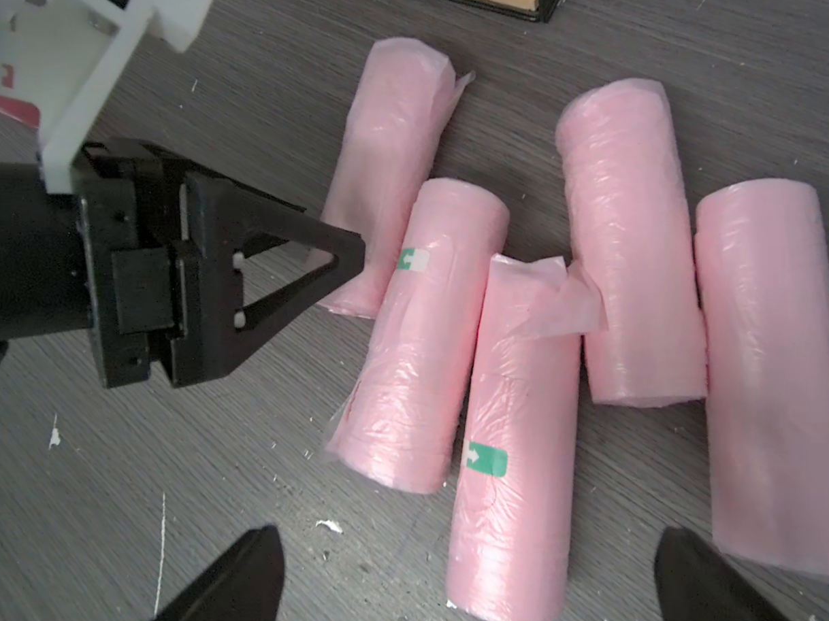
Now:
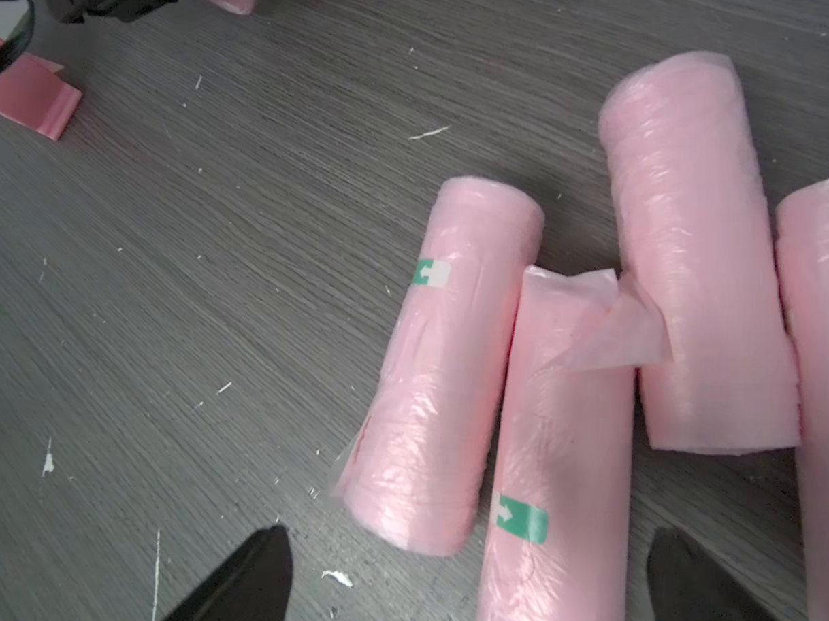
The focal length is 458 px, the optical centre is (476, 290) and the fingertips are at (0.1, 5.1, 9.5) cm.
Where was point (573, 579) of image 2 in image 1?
[528, 504]
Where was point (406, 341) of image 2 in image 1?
[391, 317]
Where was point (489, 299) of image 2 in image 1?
[461, 282]
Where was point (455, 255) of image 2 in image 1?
[433, 245]
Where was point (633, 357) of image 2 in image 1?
[577, 326]
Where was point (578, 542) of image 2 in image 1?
[533, 475]
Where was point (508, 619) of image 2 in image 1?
[475, 538]
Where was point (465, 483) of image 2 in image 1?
[441, 434]
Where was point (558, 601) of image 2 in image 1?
[515, 521]
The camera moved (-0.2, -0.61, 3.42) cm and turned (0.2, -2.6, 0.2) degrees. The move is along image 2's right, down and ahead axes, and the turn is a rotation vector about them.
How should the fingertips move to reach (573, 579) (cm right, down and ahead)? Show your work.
Same point in image 1: (528, 504)
Lens distortion: small
Without the rotation = (528, 504) rotated by (-0.2, 2.6, -0.2) degrees = (550, 507)
Disparity in y = 507 − 579 = -72 px
Pixels from centre = 507 − 290 = 217 px
Depth = (focal length × move down − pixels from centre × move ahead) / disparity = (458 × (-0.61) − 217 × 3.42) / (-72) = (-279.38 − 742.14) / (-72) = -1021.52 / (-72) = 14.2 cm
Right of the camera ≈ 3.0 cm
Down from the camera ≈ 8.4 cm
Offset = (right, down, depth) − fingertips = (3.0, 8.4, 14.2) − (0.1, 5.1, 9.5) = (2.9, 3.3, 4.7) cm
Between the fingers? no
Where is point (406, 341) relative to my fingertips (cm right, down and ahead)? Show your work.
Same point in image 1: (391, 317)
Lens distortion: small
Without the rotation = (391, 317) rotated by (-0.2, 2.6, -0.2) degrees = (412, 319)
Disparity in y = 319 − 341 = -22 px
Pixels from centre = 319 − 290 = 29 px
Depth = (focal length × move down − pixels from centre × move ahead) / disparity = (458 × (-0.61) − 29 × 3.42) / (-22) = (-279.38 − 99.18) / (-22) = -378.56 / (-22) = 17.2 cm
Right of the camera = (x − centre x) × depth / focal length = (406 − 476) × 17.2 / 458 = -2.6 cm
Down from the camera = (y − centre y) × depth / focal length = (341 − 290) × 17.2 / 458 = 1.9 cm
Offset = (right, down, depth) − fingertips = (-2.6, 1.9, 17.2) − (0.1, 5.1, 9.5) = (-2.7, -3.2, 7.7) cm
Between the fingers? no
